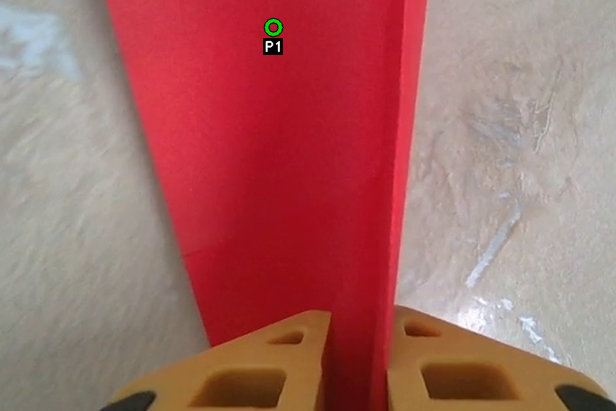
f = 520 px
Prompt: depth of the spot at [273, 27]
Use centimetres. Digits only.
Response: 10.1

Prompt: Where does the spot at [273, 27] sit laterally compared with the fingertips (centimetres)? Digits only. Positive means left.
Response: +1.5

